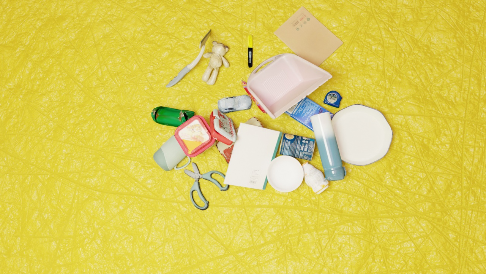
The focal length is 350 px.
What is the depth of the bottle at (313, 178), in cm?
114.2
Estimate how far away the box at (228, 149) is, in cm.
116.6
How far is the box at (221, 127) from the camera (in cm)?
114.2
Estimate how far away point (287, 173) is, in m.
1.12
